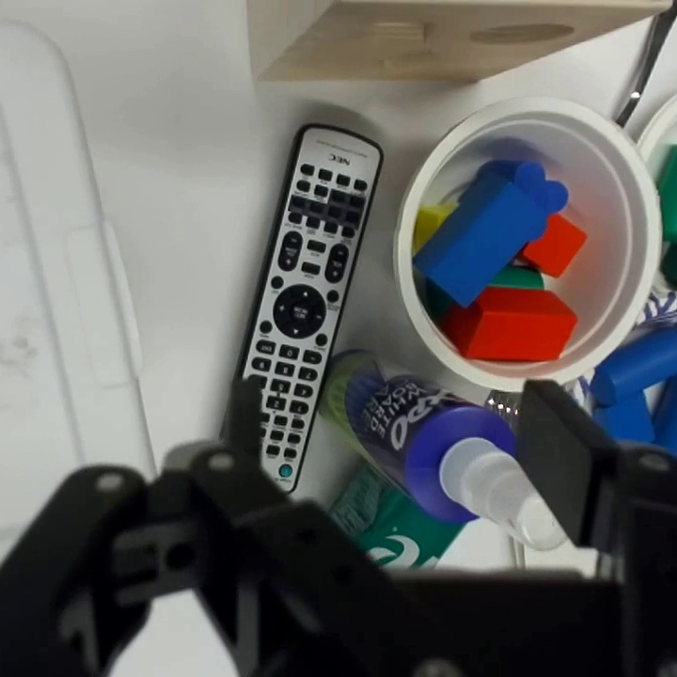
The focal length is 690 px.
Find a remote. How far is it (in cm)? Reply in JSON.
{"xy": [336, 161], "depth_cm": 37.0}
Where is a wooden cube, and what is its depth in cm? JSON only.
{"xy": [461, 40], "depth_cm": 29.9}
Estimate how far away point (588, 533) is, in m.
0.132
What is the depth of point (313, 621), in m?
0.081
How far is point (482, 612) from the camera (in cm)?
8.9
